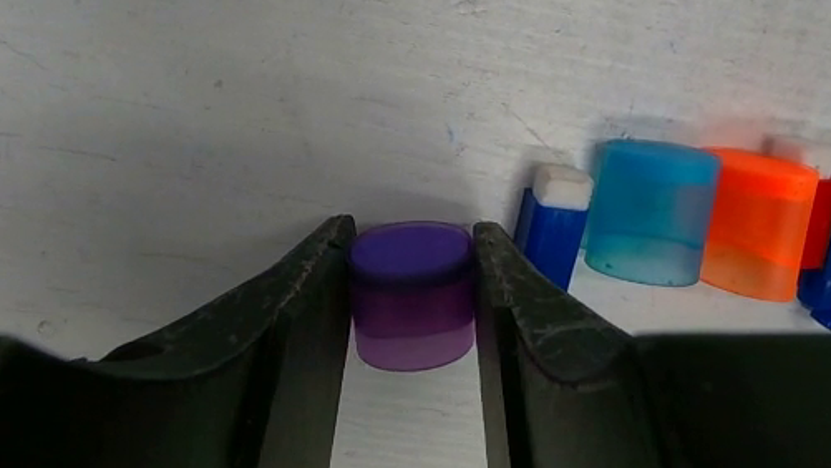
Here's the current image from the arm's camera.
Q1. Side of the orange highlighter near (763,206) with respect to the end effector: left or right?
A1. Right

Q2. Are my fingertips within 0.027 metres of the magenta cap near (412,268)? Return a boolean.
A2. True

